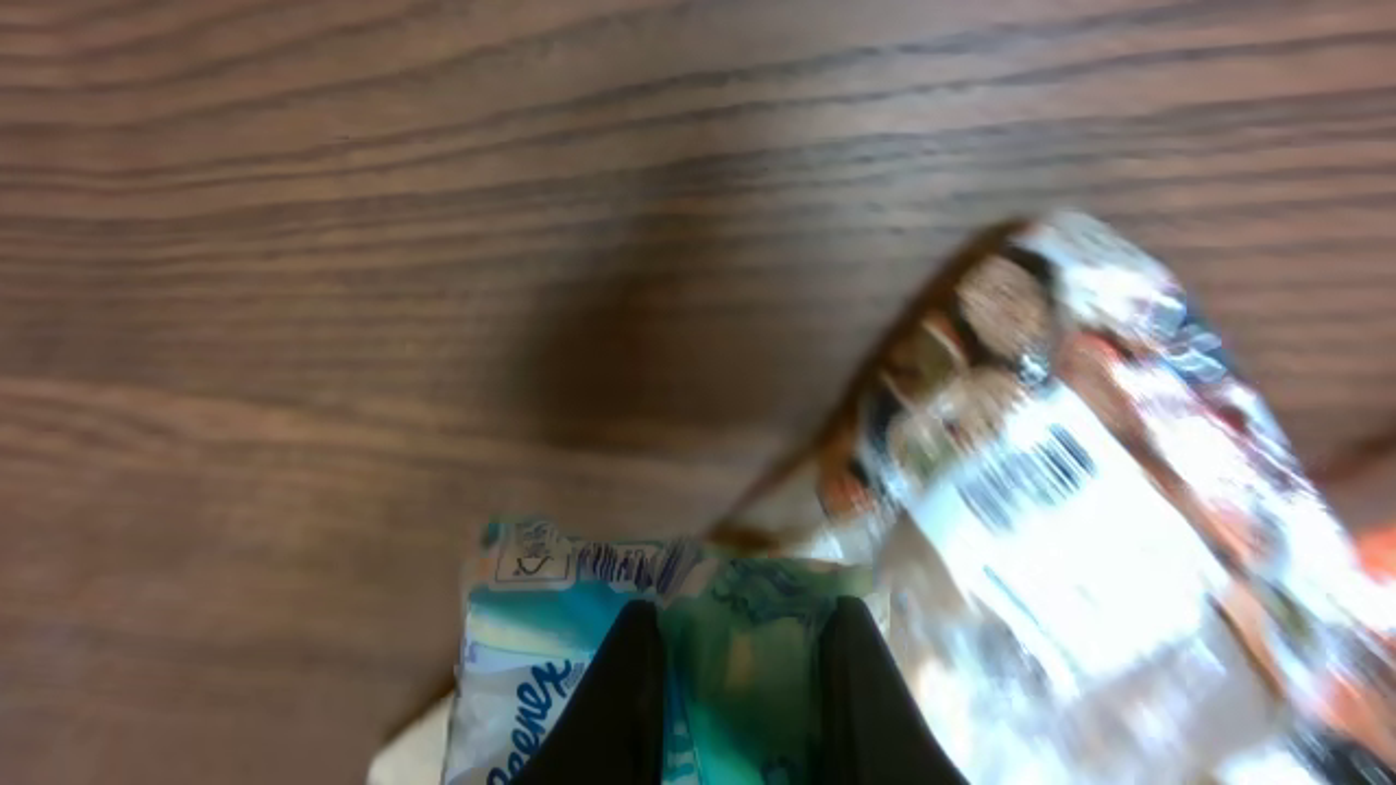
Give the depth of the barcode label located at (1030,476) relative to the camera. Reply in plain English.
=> Somewhere near 14 centimetres.
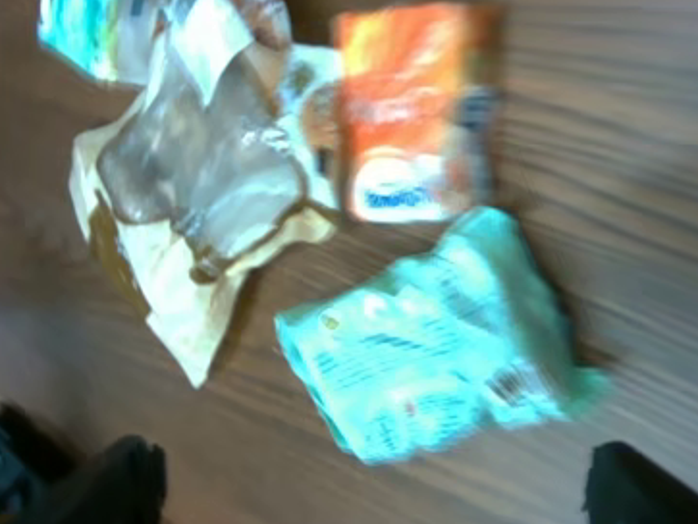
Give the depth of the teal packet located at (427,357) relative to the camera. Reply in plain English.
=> Somewhere near 24 centimetres.
